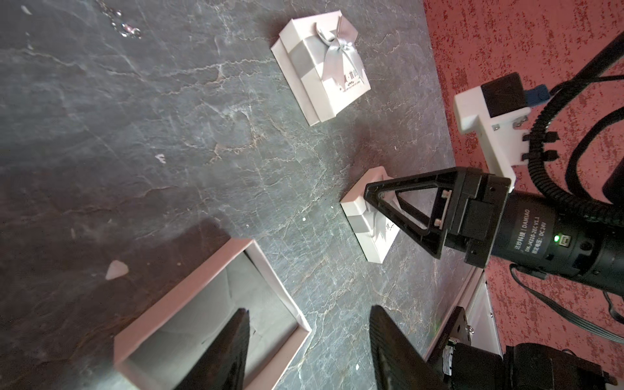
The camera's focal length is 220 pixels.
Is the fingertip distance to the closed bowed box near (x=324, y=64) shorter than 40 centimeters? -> Yes.
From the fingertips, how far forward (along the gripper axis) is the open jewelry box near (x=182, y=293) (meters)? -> Around 0.019 meters.
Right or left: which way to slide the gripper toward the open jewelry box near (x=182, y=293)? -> Left.
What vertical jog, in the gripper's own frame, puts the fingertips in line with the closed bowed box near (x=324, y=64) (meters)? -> 0.095 meters up.
